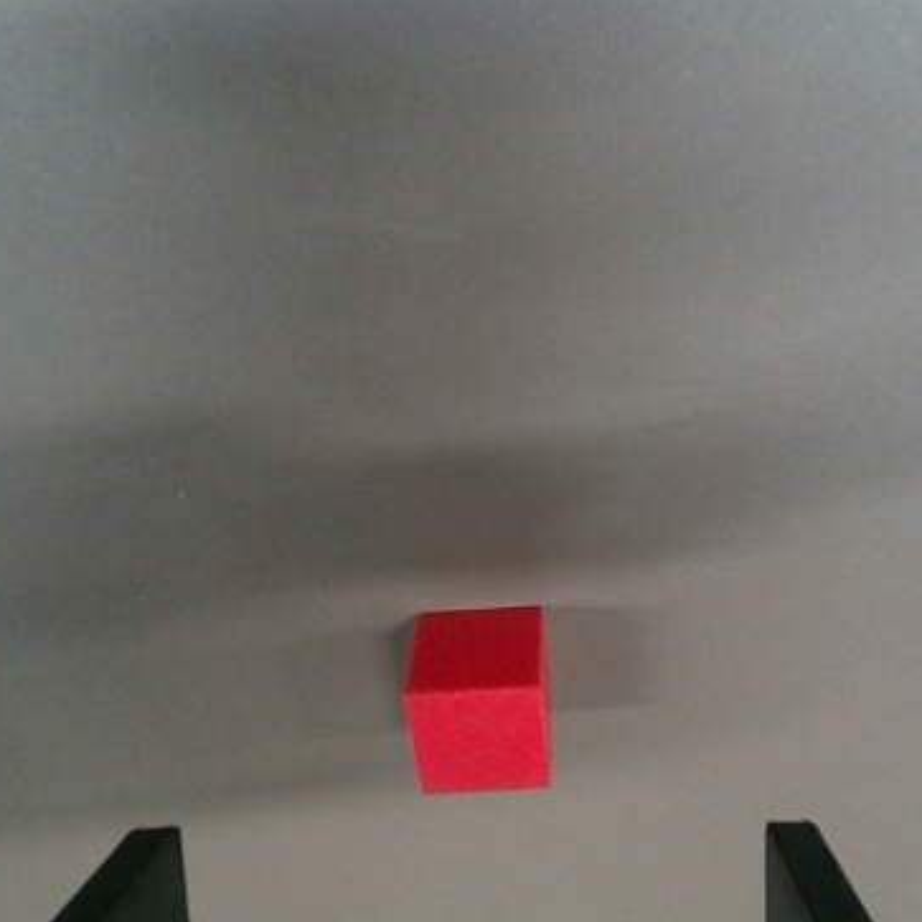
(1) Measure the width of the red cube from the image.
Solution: roughly 0.04 m
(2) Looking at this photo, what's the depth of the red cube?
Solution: roughly 0.25 m
